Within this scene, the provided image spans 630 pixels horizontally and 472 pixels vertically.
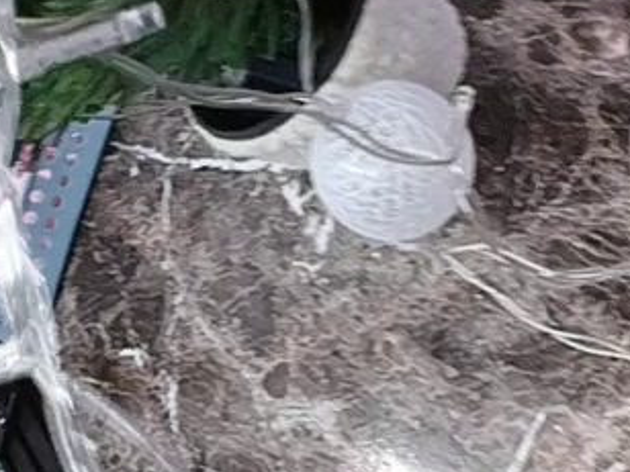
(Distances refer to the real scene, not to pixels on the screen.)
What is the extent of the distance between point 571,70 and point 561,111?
0.016m

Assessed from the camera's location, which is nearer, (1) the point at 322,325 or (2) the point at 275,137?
(2) the point at 275,137

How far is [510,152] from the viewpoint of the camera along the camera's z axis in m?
0.241

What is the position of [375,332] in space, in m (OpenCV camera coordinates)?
(0.023, 0.037, 0.265)

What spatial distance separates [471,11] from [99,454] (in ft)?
1.032

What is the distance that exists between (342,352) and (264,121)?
0.327ft

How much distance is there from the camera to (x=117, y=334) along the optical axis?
39.8 centimetres

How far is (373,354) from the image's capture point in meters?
0.263

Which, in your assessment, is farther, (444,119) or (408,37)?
(408,37)

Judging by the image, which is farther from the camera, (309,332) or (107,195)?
(107,195)

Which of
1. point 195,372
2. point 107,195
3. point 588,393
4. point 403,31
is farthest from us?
point 107,195

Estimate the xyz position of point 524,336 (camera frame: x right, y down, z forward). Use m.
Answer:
(0.069, 0.032, 0.221)

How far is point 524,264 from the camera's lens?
0.744 feet

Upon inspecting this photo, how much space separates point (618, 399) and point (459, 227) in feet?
0.281

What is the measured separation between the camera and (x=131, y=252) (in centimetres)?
40.6

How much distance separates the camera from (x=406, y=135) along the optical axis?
200 millimetres

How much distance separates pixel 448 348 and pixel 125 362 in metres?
0.216

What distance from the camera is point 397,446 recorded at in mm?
245

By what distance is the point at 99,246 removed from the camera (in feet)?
1.436

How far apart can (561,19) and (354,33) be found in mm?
83

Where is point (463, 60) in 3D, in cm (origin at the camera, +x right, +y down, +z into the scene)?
(5.6, -6.8, 25.8)

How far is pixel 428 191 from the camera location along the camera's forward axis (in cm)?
20.4

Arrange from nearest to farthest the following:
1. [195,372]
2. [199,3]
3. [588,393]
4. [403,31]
[199,3]
[588,393]
[403,31]
[195,372]
